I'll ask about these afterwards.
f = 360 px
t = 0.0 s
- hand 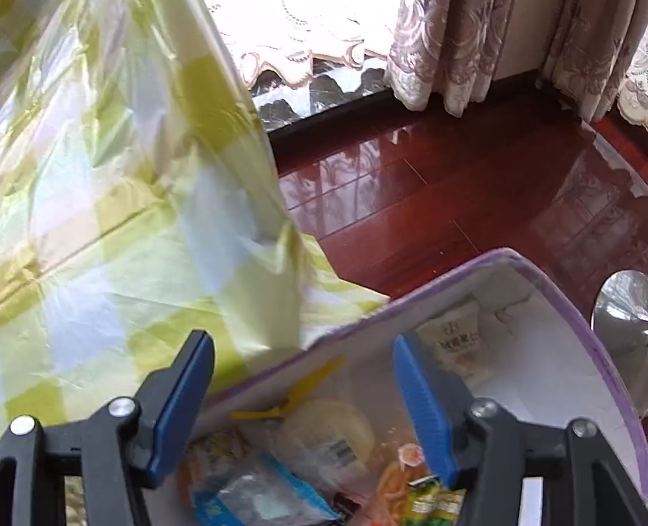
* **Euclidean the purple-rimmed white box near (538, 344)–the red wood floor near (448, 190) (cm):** 83.9
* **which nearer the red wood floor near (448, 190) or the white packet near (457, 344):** white packet
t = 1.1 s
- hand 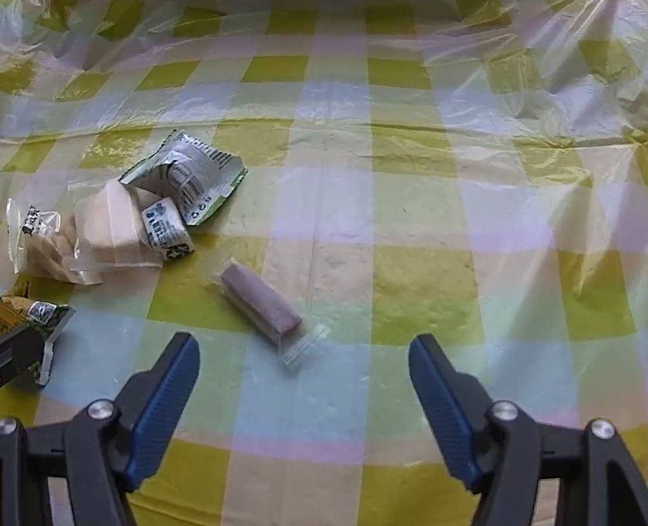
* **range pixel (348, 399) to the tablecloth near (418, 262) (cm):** 8.0
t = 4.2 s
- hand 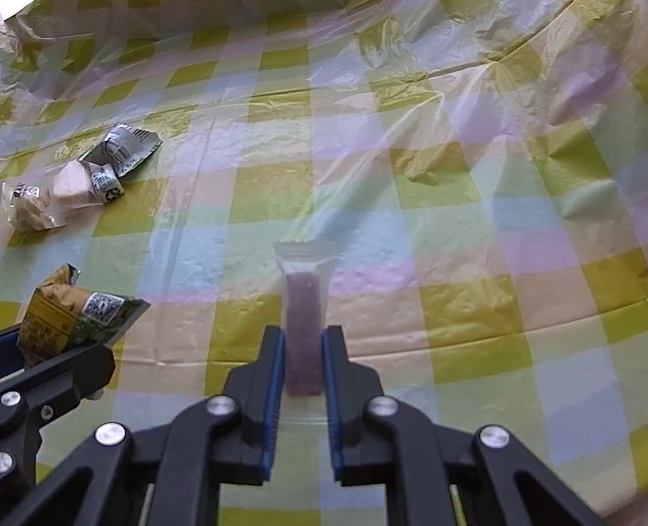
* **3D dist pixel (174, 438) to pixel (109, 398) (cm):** 13.7
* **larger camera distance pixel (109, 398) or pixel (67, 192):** pixel (67, 192)
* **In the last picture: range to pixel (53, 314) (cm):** 10.1
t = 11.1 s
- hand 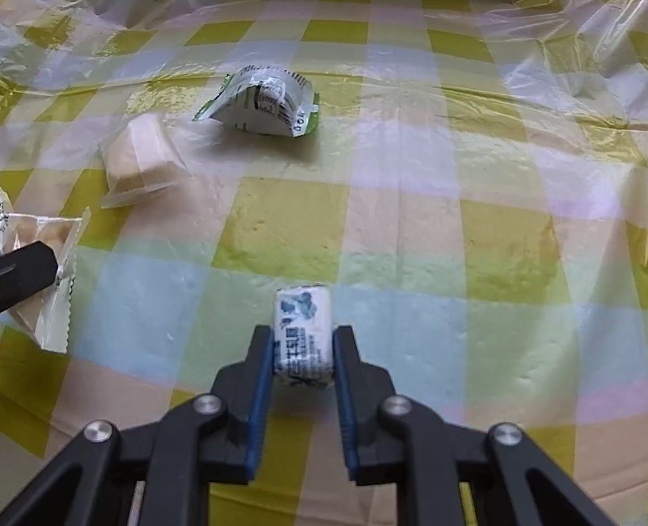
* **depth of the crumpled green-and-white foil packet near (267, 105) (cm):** 18.1
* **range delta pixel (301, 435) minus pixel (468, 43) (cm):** -14.7
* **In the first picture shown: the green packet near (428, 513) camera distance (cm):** 19.0
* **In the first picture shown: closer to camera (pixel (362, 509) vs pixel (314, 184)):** pixel (362, 509)
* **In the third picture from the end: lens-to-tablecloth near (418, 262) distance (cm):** 18.5
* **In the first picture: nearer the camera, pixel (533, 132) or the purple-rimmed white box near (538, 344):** purple-rimmed white box near (538, 344)
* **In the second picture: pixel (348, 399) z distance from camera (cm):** 14.9
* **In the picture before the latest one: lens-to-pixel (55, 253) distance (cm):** 22.7
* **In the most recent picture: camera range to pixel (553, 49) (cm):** 24.7
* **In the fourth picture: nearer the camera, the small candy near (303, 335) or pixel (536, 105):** small candy near (303, 335)
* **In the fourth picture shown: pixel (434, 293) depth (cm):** 14.8
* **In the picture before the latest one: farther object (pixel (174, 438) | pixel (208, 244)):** pixel (208, 244)
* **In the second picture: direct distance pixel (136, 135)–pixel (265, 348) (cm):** 20.6
